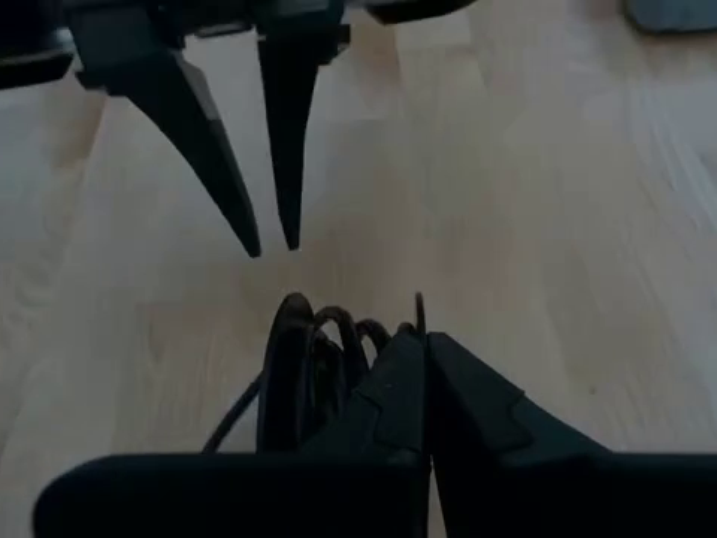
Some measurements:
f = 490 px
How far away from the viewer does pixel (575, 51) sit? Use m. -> Approx. 0.26 m
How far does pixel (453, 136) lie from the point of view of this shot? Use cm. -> Approx. 24 cm
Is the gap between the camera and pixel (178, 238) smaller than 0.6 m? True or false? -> True
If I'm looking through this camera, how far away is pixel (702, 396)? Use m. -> Approx. 0.17 m
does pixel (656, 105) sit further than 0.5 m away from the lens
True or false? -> False
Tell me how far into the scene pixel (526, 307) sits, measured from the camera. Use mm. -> Approx. 191 mm
